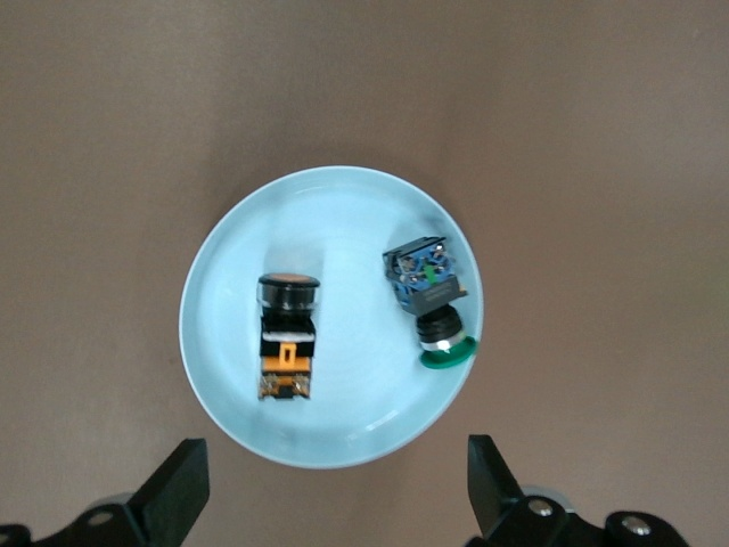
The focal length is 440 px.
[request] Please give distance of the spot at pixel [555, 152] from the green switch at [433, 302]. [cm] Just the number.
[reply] 14.6
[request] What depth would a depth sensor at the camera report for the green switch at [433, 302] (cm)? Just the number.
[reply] 26.5
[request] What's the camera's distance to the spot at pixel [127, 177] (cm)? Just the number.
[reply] 23.7
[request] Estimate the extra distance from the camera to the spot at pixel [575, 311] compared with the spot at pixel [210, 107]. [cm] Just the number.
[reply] 9.4
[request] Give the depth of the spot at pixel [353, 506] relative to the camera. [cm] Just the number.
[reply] 30.9
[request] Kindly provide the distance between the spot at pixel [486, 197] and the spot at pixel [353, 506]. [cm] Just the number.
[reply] 23.4
